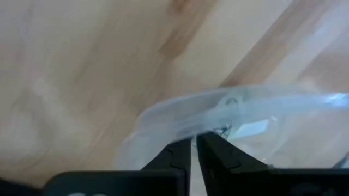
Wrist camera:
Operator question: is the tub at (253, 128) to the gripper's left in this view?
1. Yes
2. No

2

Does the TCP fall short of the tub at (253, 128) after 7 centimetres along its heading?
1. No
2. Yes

1

